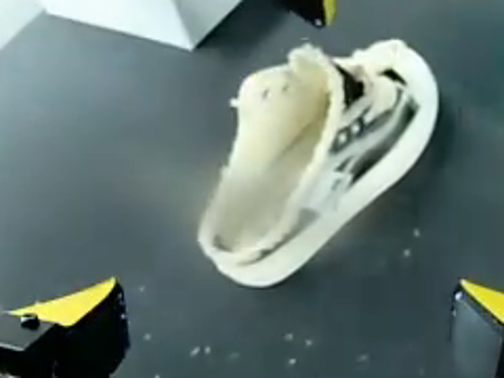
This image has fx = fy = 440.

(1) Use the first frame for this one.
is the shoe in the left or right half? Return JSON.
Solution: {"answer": "right"}
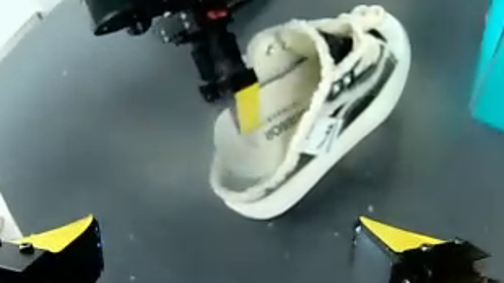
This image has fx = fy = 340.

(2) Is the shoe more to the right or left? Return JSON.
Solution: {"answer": "right"}
